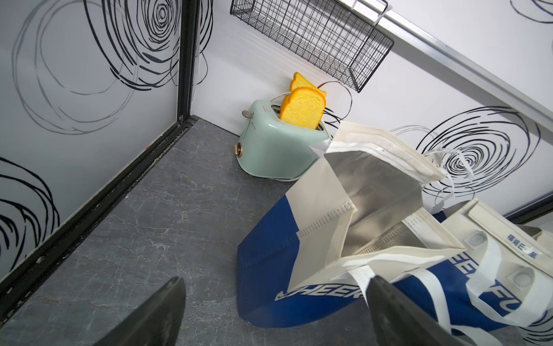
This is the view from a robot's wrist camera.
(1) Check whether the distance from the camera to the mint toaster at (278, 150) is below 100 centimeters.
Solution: yes
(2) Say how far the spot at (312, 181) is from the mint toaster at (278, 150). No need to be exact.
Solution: approx 27 centimeters
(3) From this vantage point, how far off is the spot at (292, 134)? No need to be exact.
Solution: Around 46 centimeters.
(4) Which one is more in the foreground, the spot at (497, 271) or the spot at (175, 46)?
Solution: The spot at (497, 271) sits closer.
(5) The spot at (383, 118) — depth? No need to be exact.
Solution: 58 centimeters, roughly.
